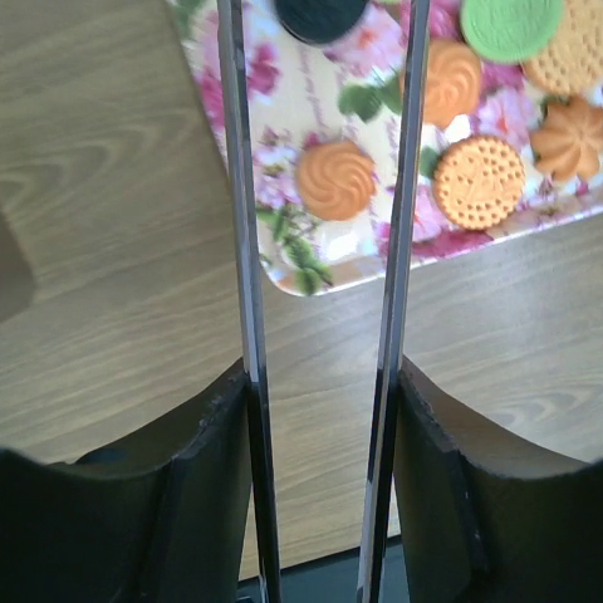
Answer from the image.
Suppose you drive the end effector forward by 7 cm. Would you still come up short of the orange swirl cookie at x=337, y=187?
Yep.

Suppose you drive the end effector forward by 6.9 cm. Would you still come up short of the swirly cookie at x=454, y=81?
Yep.

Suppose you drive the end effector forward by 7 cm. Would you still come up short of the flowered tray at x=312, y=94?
Yep.

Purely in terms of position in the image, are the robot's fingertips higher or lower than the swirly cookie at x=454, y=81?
Lower.

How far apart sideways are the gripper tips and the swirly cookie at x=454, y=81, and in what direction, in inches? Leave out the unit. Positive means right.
2.5

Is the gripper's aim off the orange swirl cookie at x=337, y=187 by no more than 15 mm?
Nope.

